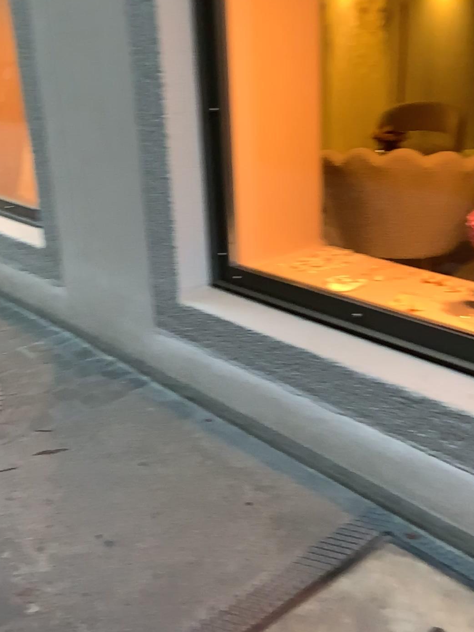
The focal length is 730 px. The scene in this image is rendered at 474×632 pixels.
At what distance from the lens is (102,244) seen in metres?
2.73

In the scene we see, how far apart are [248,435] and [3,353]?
124 centimetres

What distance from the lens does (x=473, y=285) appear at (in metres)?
2.26

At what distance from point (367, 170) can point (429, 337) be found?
1.51 m

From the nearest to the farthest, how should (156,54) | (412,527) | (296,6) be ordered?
(412,527) < (156,54) < (296,6)

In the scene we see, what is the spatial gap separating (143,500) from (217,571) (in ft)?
1.22

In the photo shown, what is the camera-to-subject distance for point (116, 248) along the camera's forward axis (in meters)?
2.66

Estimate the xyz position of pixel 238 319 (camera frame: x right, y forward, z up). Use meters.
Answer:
(0.00, 2.25, -0.01)

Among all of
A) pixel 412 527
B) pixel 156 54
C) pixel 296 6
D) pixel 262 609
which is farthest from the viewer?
pixel 296 6

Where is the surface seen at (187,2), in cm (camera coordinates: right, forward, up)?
(-15, 218, 95)

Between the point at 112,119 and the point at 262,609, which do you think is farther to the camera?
the point at 112,119

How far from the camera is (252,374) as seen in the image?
2.22 meters

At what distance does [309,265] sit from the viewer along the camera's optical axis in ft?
8.10

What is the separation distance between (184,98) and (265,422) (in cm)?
104

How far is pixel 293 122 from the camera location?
8.23 ft

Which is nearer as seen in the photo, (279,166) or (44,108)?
(279,166)

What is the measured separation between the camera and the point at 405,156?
10.3 feet

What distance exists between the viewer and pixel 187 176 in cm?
233

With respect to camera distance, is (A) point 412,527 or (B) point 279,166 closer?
(A) point 412,527

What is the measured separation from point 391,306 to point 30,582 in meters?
1.14

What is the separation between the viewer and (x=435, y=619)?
1554 millimetres

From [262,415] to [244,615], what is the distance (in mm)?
715

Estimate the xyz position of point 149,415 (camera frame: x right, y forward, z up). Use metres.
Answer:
(-0.29, 2.49, -0.34)
